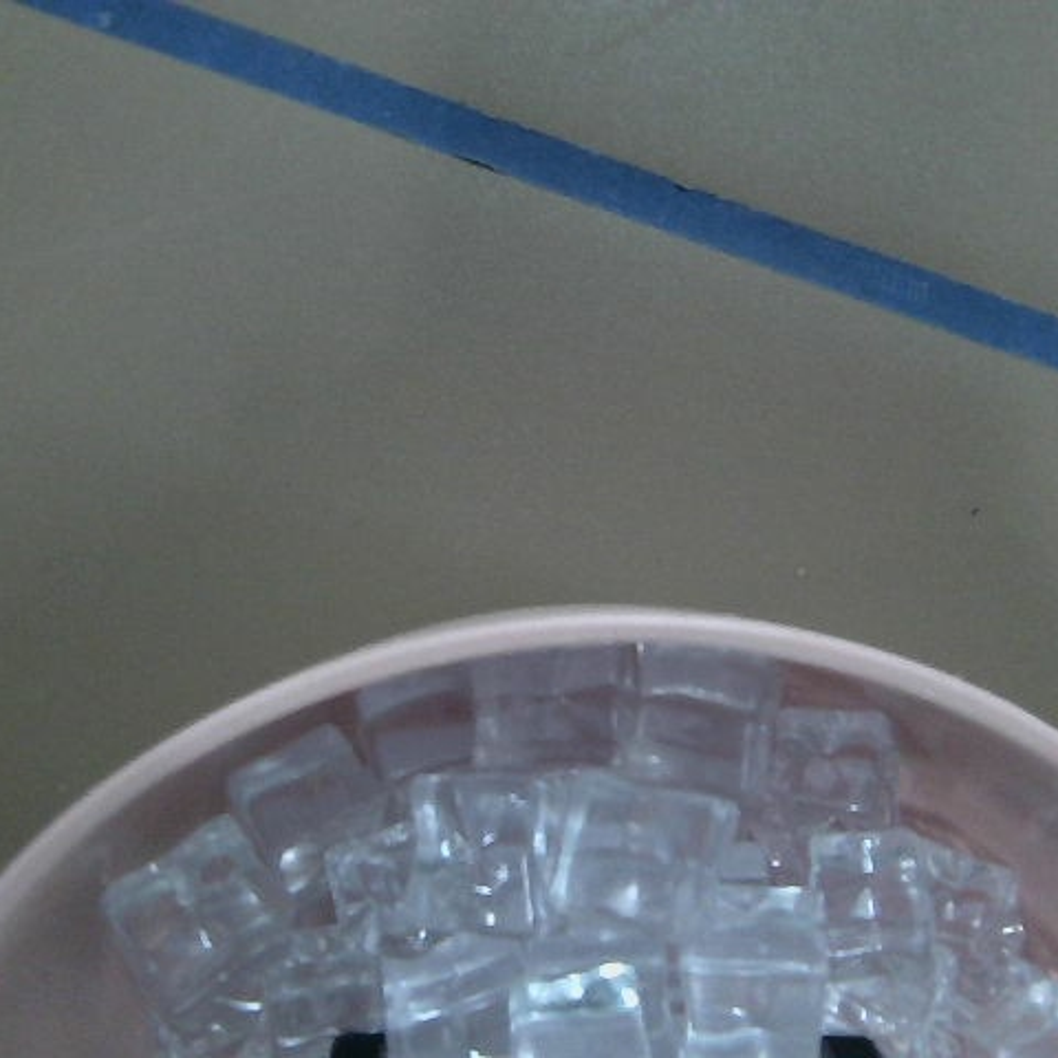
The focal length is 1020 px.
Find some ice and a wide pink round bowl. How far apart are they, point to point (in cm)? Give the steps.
Ice: pixel (699, 721), depth ≈ 16.1 cm
Wide pink round bowl: pixel (23, 981), depth ≈ 15.2 cm
Offset across the image ≈ 10.9 cm
Depth offset = 16.1 − 15.2 = 0.9 cm
Straight-line distance = √(offset across the image² + depth offset²) = √(10.9² + 0.9²) = 10.9 cm
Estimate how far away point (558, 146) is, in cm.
20.5
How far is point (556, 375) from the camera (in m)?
0.21
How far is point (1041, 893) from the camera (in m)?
0.17
